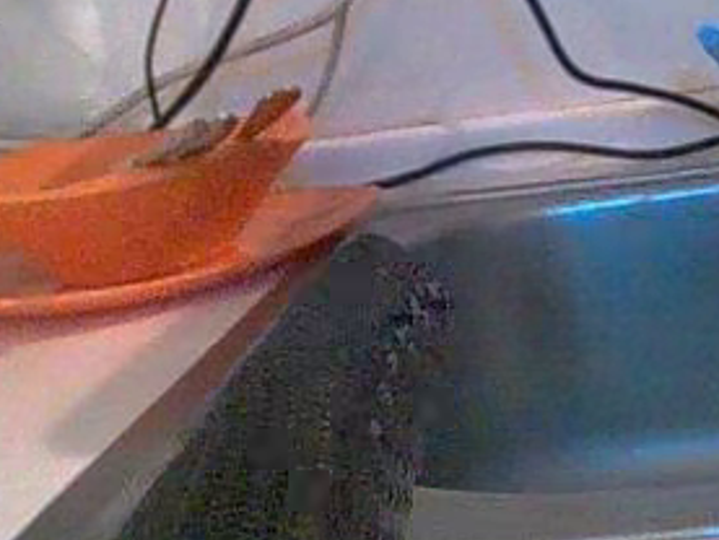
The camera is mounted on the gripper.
Prompt: farther from camera: the spot at pixel <89, 307> or the spot at pixel <102, 466>? Answer in a sentence.
Response: Between the spot at pixel <89, 307> and the spot at pixel <102, 466>, the one lying at greater depth is the spot at pixel <89, 307>.

Prompt: Okay, the spot at pixel <151, 538> versus the spot at pixel <53, 310>: which one's closer to the camera? Answer in a sentence.
Response: In the depth comparison of the spot at pixel <151, 538> and the spot at pixel <53, 310>, the closer one is the spot at pixel <151, 538>.

Prompt: How distant is the spot at pixel <53, 310> from the spot at pixel <175, 375> (millimeters)? Answer in a sentence.
Response: The vector from the spot at pixel <175, 375> to the spot at pixel <53, 310> has a length of 120 mm.

Prompt: Work out how far the spot at pixel <89, 307> is from the spot at pixel <125, 372>. Answer in millimeters. Answer in a sentence.
Response: The straight-line distance between the spot at pixel <89, 307> and the spot at pixel <125, 372> is 95 mm.

Prompt: Which one is closer up, the spot at pixel <240, 164> or the spot at pixel <125, 372>? Answer in a sentence.
Response: Looking at the spot at pixel <240, 164> and the spot at pixel <125, 372>, what sits nearer the lens is the spot at pixel <125, 372>.

Prompt: Does the gap between the lens and the spot at pixel <175, 375> exceed 800 mm? True or false?
Response: false

